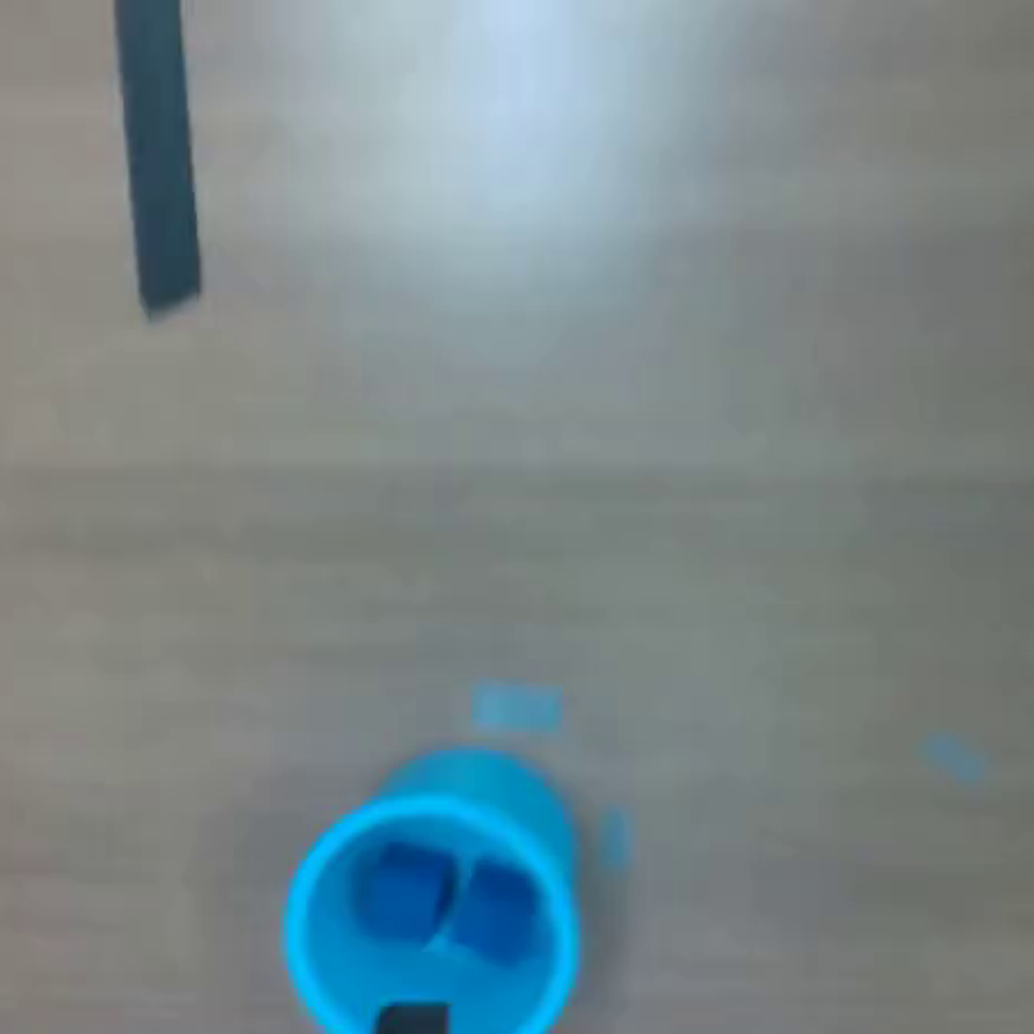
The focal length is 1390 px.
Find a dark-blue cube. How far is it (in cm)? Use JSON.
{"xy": [408, 886], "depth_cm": 51.1}
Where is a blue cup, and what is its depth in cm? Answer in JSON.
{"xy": [479, 806], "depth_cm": 46.5}
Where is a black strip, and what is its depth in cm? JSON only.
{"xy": [168, 204], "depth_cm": 49.2}
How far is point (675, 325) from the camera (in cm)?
48.2
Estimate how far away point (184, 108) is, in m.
0.483
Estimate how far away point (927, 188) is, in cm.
46.2
